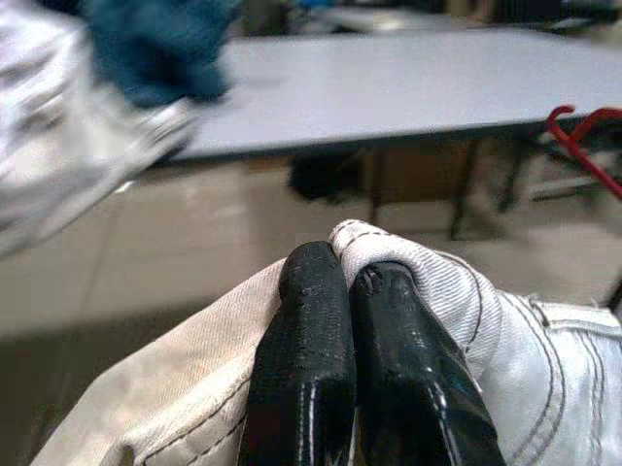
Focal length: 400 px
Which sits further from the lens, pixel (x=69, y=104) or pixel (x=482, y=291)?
pixel (x=69, y=104)
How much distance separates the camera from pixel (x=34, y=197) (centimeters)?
34.2 cm
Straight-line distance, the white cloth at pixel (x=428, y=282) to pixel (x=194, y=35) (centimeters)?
48.0 cm
